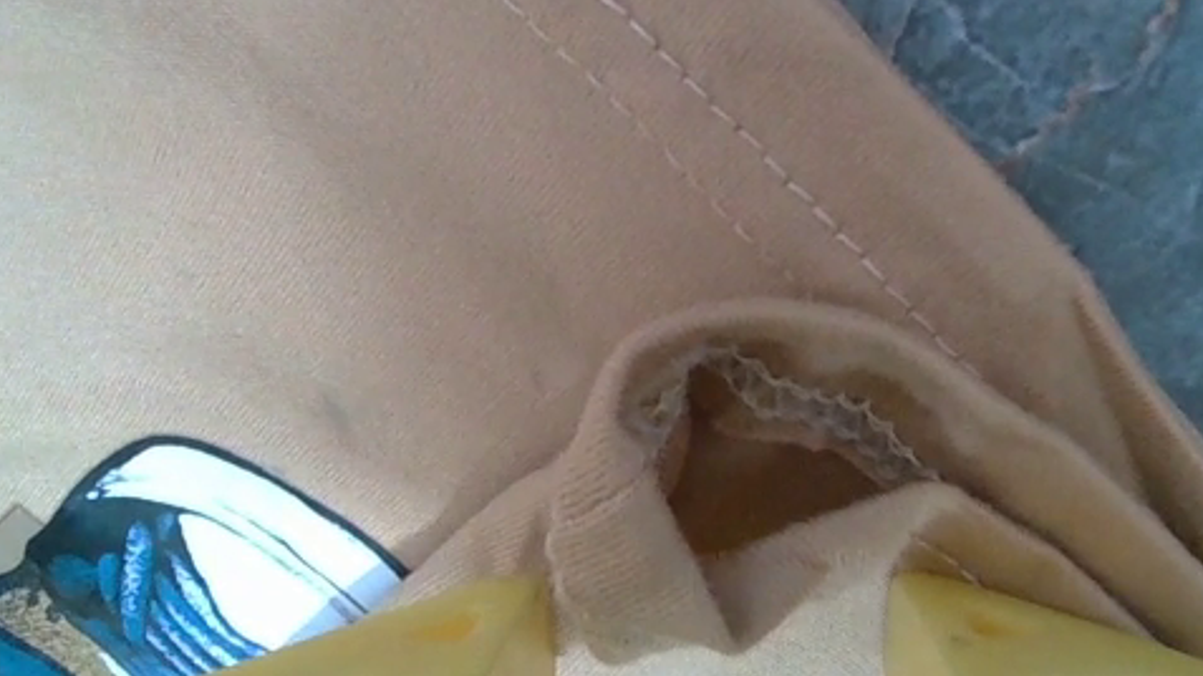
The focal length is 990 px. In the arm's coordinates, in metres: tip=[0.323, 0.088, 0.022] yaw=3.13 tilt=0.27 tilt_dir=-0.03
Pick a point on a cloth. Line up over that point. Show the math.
Cloth: pixel (394, 145)
Spot straight below the gripper: (720, 619)
Error right in the picture ≈ -0.031 m
Error up in the picture ≈ 0.044 m
Picture right, in the arm's axes = (cos(yaw), sin(yaw)) = (cos(3.13), sin(3.13)) = (-1.000, 0.012)
Picture up, in the arm's axes = (-sin(yaw), cos(yaw)) = (-0.012, -1.000)
Move = error right * picture right + error up * picture up = -0.031 * (-1.000, 0.012) + 0.044 * (-0.012, -1.000) = (0.030, -0.044) m
Target = tip + move = (0.323, 0.088) + (0.030, -0.044) = (0.353, 0.044) m
Length of the move = sqrt(0.030^2 + (-0.044)^2) = 0.053 m
Lined up already (within 0.02 m)? 0.053 >= 0.02, so no
